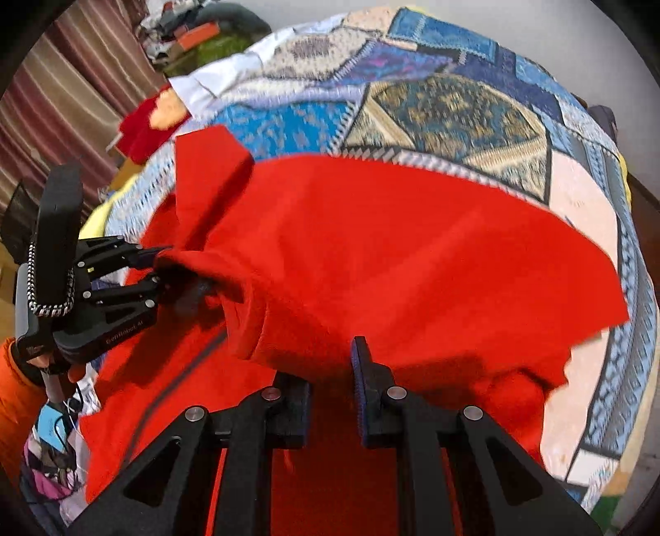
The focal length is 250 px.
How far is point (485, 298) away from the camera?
131mm

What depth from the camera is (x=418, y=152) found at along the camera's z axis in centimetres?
22.1

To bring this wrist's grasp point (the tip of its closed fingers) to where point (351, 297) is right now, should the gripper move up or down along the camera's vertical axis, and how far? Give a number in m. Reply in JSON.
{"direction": "up", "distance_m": 0.024}

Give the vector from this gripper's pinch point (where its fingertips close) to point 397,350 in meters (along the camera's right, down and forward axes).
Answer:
(0.034, 0.003, 0.002)

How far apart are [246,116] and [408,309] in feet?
1.375

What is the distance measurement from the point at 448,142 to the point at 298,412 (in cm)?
26.3

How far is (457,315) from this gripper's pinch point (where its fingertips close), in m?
0.071

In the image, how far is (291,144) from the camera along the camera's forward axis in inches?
12.58

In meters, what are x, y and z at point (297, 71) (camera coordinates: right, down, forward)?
(-0.072, -0.418, 0.382)

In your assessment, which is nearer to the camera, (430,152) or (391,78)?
(430,152)

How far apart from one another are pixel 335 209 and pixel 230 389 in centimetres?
14.9

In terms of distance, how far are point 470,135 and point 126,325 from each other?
1.128 ft

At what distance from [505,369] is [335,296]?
0.370 ft

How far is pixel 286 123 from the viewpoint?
0.328 meters

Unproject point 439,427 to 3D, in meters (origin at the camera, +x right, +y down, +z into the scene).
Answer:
(0.033, 0.046, 0.063)

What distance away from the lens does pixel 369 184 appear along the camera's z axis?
197mm

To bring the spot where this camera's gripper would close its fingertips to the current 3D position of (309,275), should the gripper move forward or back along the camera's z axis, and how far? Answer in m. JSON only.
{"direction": "forward", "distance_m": 0.039}

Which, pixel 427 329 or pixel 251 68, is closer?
pixel 427 329

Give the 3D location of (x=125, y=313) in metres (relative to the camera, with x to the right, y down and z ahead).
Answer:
(-0.146, 0.025, 0.133)

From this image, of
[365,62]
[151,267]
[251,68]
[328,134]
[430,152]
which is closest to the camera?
[151,267]

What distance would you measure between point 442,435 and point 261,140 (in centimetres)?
41.2

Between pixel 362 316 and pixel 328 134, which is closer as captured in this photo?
pixel 362 316

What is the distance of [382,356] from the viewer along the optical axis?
5.19 inches

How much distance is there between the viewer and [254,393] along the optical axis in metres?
0.075

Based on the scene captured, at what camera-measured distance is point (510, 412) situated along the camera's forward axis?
9.9 centimetres

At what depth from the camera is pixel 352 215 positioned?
0.184m

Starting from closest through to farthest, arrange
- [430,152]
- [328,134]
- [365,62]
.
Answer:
[430,152] → [328,134] → [365,62]
